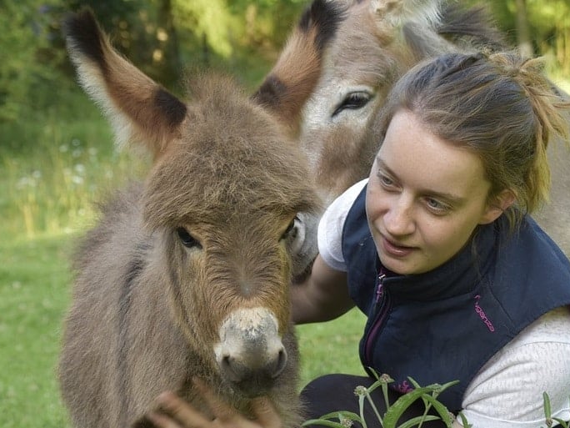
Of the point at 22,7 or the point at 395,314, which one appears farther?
the point at 22,7

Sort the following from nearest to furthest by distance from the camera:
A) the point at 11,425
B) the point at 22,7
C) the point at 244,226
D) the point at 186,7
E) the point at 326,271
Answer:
the point at 244,226
the point at 326,271
the point at 11,425
the point at 22,7
the point at 186,7

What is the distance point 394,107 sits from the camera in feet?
9.20

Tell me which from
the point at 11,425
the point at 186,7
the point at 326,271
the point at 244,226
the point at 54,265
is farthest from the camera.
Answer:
the point at 186,7

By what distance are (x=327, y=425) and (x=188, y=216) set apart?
112 cm

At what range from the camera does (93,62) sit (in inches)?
110

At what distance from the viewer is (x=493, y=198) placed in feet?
8.88

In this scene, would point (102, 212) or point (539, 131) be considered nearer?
point (539, 131)

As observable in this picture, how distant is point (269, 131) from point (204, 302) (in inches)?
23.9

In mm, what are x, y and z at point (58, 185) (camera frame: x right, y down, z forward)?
(-3357, -421, 12662)

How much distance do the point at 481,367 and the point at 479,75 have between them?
0.94 meters

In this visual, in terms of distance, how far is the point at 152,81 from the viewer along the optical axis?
9.55 ft

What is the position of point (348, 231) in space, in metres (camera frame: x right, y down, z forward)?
(0.24, 0.07, 3.24)

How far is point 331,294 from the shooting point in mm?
3565

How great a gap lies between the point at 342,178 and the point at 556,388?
1.86 meters

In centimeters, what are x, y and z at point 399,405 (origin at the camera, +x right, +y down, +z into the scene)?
(32, 54, 238)

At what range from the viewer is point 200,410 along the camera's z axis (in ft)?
9.45

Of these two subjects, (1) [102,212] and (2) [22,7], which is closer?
(1) [102,212]

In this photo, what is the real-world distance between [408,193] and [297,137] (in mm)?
710

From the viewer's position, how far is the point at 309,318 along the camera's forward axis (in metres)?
3.62

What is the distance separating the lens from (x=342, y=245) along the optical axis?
331cm

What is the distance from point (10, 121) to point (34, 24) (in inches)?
85.3

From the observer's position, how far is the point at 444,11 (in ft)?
16.0
